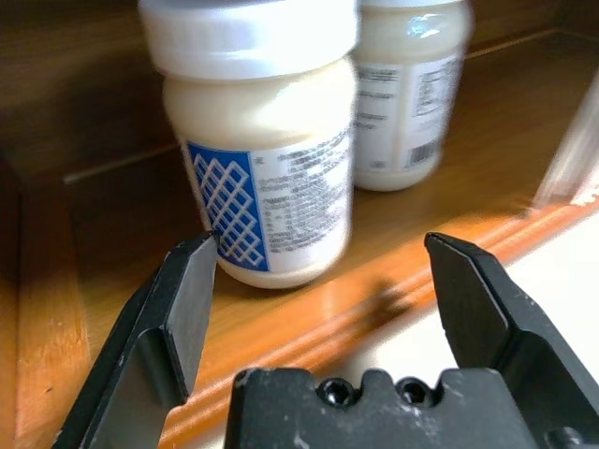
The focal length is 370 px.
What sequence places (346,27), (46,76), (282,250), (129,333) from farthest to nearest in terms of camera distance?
(46,76)
(282,250)
(346,27)
(129,333)

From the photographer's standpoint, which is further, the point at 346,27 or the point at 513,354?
the point at 346,27

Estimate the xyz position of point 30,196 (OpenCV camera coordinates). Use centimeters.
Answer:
(-14.3, -1.5, 19.3)

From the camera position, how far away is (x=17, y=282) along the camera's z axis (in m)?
0.147

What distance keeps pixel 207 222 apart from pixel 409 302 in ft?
0.249

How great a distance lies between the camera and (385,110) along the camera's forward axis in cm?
15.0

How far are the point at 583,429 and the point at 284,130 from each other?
85 millimetres

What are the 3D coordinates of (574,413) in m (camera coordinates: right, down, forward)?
(0.047, 0.032, 0.062)

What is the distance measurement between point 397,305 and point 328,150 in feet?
0.195

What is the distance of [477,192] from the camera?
17.1 centimetres

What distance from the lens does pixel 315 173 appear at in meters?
0.108

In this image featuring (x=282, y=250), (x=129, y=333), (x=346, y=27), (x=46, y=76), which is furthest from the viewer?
(x=46, y=76)

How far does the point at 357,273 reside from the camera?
140mm

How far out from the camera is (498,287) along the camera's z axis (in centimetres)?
7.9

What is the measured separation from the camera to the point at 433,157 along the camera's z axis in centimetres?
17.5

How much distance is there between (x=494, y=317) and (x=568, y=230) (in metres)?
0.106

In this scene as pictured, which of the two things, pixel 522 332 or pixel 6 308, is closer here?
pixel 522 332

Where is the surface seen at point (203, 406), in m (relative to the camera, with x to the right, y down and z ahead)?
(-0.028, 0.053, 0.106)

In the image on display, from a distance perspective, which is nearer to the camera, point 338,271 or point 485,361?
point 485,361

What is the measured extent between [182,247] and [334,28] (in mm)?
68

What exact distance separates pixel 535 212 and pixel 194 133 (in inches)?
5.66

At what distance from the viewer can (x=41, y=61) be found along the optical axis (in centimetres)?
16.8

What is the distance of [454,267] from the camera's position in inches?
3.81
